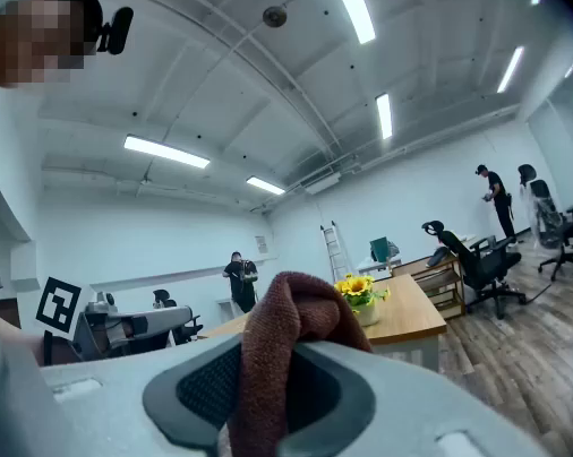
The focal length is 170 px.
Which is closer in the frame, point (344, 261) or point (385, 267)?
point (385, 267)

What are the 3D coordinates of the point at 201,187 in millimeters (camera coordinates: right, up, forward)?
(-1856, 953, 3454)

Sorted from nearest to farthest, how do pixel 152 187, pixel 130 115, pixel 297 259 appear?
pixel 130 115 → pixel 152 187 → pixel 297 259

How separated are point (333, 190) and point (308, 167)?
3.082 feet

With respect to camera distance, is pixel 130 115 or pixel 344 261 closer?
pixel 130 115

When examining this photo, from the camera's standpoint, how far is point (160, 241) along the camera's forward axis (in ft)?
8.964

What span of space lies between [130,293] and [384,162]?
6.149 meters

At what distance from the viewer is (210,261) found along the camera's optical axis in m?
3.496

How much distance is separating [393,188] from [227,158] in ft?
12.778

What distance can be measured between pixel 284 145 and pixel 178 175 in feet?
7.641

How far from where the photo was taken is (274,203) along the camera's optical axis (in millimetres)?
5363

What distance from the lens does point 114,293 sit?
1.790m

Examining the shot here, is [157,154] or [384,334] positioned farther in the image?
[157,154]

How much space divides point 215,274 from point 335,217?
11.405 feet

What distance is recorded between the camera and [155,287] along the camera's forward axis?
7.846 feet

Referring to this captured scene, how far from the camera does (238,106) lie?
7.766ft

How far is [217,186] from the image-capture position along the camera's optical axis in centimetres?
383.5

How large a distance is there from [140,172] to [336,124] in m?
4.028

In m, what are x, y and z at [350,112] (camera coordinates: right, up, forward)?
(1.389, 2.459, 3.256)

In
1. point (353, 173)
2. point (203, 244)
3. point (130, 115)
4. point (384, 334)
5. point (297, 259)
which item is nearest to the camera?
point (384, 334)

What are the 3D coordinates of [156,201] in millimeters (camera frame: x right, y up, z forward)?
(-2630, 617, 2918)

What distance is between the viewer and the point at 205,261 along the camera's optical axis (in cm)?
340.1

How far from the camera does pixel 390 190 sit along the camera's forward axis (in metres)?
4.003
